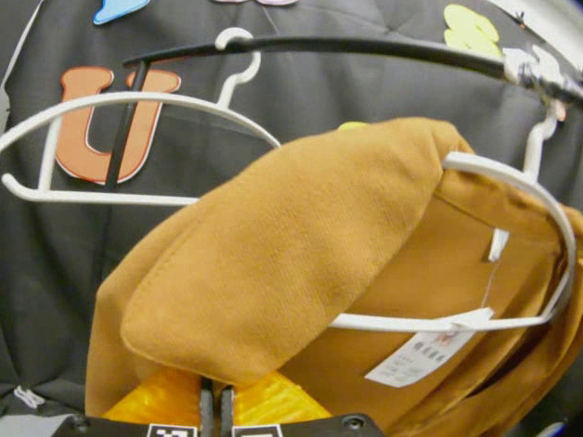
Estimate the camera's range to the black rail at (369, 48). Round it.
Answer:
6in
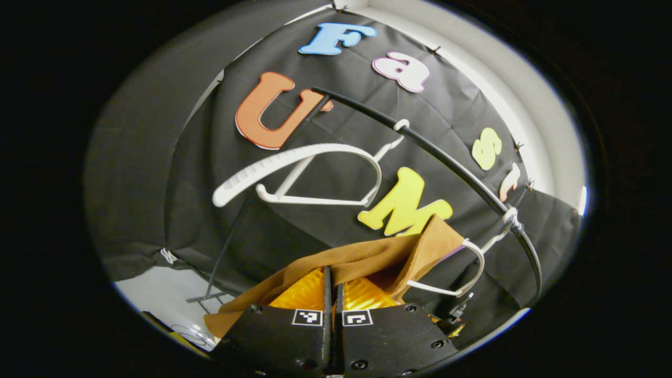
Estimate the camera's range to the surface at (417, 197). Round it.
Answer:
22in
